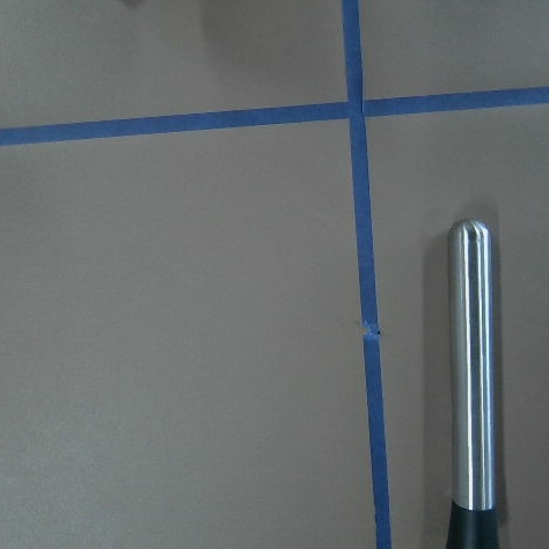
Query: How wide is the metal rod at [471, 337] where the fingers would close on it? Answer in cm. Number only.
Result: 2.4
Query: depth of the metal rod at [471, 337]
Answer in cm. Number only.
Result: 32.3
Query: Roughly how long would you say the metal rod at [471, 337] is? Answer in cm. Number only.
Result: 17.5
